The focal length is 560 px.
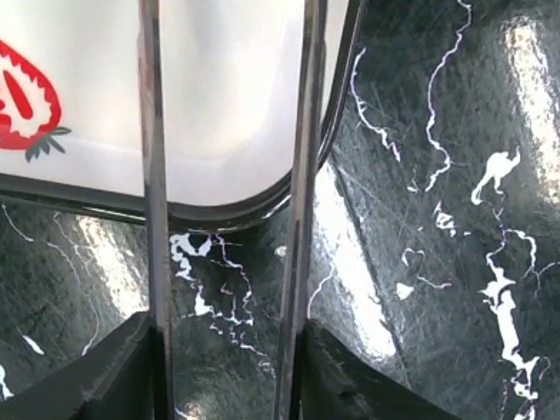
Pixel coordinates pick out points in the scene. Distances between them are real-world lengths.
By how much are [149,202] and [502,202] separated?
12.7 cm

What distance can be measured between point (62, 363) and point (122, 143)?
0.090 metres

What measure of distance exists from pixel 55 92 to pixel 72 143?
1.8 centimetres

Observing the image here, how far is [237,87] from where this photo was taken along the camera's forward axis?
186 mm

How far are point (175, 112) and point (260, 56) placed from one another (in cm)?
3.3

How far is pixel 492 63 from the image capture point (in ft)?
0.655

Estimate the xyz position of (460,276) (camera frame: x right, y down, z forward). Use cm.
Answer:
(6.8, 2.5, 21.4)

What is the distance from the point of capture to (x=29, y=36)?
18.0cm

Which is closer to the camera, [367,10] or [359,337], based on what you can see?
[367,10]

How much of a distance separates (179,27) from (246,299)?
9.8 cm

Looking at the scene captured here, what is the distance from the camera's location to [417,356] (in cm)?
21.9

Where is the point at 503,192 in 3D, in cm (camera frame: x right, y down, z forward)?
(8.0, -0.6, 20.9)

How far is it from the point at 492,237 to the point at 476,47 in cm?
6.7

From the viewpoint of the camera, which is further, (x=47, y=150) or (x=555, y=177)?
(x=555, y=177)

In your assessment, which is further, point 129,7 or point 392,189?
point 392,189

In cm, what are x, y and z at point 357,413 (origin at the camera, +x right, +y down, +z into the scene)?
(1.1, 3.0, 8.1)

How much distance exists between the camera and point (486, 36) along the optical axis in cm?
19.8

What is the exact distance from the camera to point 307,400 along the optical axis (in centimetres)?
12.3

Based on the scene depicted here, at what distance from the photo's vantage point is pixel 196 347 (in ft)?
0.691

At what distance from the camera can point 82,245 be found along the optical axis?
199mm

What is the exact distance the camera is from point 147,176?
0.185 meters
